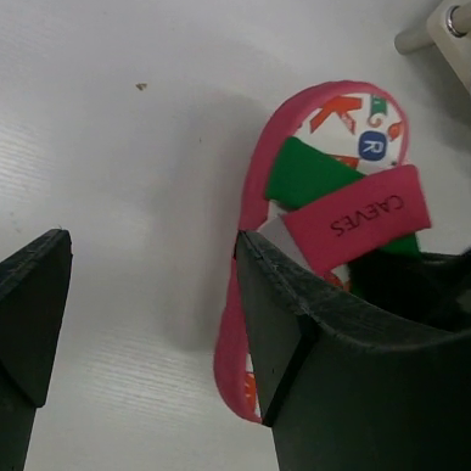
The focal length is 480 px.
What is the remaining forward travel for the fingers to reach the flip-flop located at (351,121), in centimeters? about 15.6 cm
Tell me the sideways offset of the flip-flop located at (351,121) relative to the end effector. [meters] right: 0.129 m
